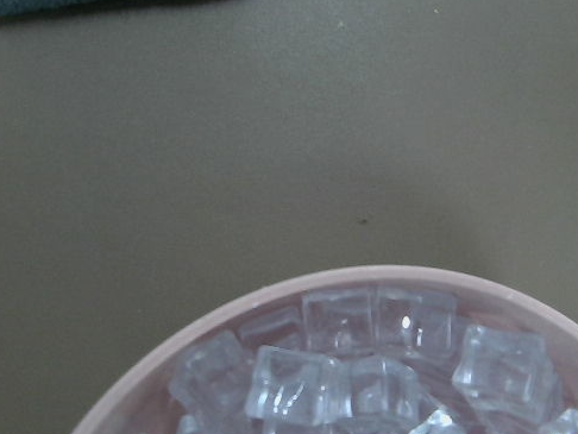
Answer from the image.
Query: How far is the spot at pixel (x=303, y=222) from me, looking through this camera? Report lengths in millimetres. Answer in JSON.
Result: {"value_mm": 246}
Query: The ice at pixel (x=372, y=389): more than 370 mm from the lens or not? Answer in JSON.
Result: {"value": false}
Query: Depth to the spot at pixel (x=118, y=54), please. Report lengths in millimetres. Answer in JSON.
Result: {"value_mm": 237}
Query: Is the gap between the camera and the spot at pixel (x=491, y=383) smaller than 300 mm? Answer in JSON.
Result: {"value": true}
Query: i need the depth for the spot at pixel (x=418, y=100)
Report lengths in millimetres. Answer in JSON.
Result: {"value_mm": 256}
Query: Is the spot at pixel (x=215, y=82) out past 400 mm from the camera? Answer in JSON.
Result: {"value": false}
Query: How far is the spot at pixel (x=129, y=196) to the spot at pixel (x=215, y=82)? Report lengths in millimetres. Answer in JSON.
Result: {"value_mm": 63}
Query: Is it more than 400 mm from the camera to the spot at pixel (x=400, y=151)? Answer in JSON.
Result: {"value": false}
